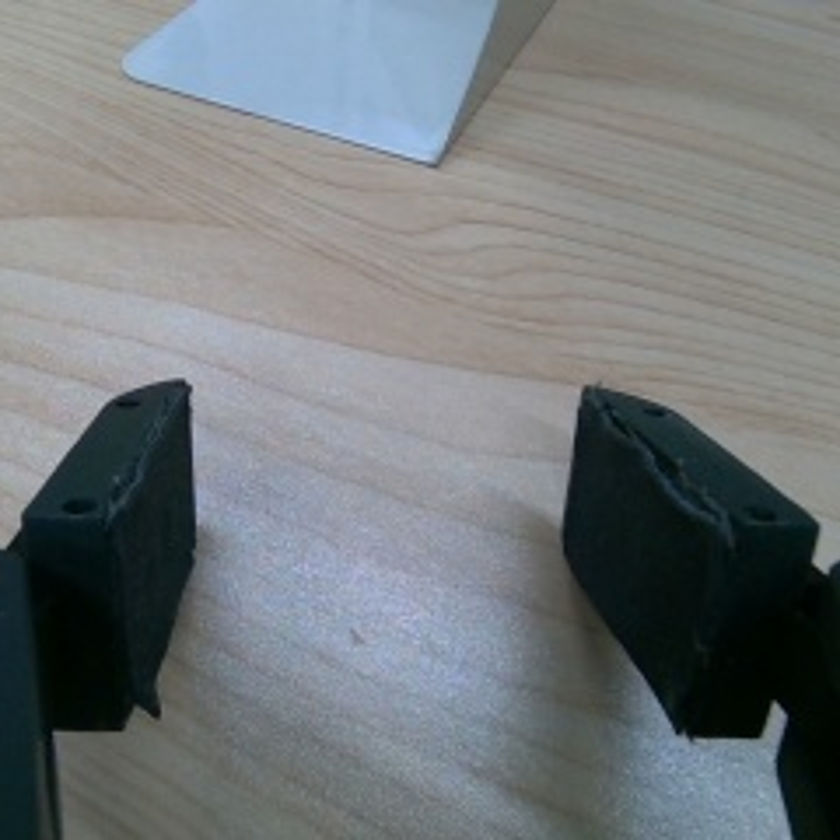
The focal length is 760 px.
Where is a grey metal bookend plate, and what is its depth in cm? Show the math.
Location: (369, 71)
Opposite edges: (145, 82), (495, 82)
Size in the image = 495 − 145 = 350 px
Physical size ≈ 8.1 cm
Depth = focal length × physical size / size in the image = 760 × 8.1 / 350 = 17.6 cm
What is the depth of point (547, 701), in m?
0.095
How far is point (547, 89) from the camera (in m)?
0.181
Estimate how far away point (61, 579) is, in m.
0.066
